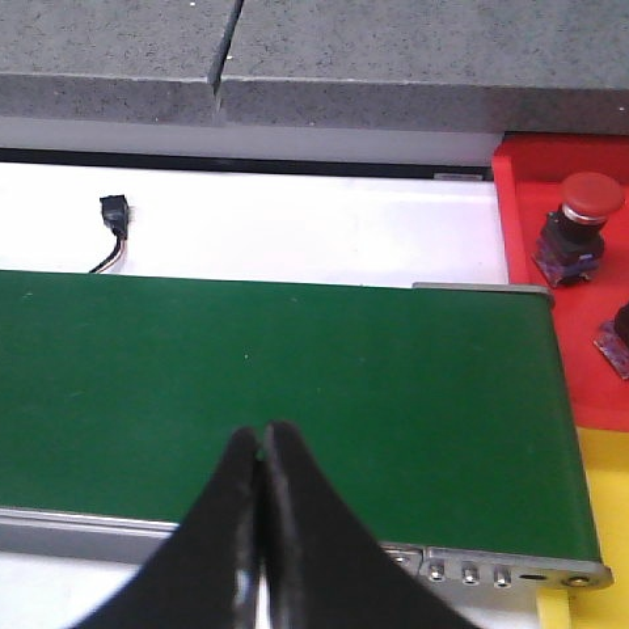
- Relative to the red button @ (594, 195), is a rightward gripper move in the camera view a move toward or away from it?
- Toward
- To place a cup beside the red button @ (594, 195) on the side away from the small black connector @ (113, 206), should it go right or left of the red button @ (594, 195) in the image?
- Right
